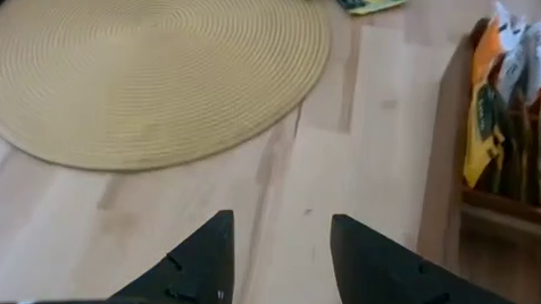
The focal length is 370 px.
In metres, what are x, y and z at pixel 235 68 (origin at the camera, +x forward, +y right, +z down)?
(0.354, -0.034, -0.080)

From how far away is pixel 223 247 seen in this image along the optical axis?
81mm

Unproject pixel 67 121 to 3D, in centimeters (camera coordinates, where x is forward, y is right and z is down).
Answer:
(31.1, -17.6, -2.6)

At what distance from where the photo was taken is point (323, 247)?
0.826ft

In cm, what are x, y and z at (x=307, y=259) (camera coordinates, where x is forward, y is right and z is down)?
(24.7, 2.5, 7.2)

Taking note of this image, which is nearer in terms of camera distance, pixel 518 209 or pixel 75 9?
pixel 518 209

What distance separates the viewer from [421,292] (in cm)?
6.3

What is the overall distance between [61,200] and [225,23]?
0.242 meters

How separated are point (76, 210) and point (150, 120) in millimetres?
95

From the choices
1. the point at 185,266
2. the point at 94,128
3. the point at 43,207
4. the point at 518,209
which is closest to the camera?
the point at 185,266

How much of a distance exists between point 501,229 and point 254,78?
229 mm

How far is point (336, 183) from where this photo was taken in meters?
0.283

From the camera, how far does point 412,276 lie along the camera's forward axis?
0.069 metres

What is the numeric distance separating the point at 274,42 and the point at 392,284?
0.337 metres

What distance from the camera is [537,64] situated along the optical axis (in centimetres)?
25.3

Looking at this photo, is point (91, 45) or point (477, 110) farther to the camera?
point (91, 45)

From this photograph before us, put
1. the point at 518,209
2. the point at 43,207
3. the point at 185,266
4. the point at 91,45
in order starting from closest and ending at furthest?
the point at 185,266 < the point at 518,209 < the point at 43,207 < the point at 91,45

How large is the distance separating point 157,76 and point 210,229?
11.28 inches

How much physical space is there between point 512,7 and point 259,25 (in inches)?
11.15

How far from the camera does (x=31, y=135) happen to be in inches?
11.85

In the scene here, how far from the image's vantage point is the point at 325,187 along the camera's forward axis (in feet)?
0.919

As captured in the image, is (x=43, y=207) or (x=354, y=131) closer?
(x=43, y=207)

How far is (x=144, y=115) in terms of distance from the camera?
317 mm
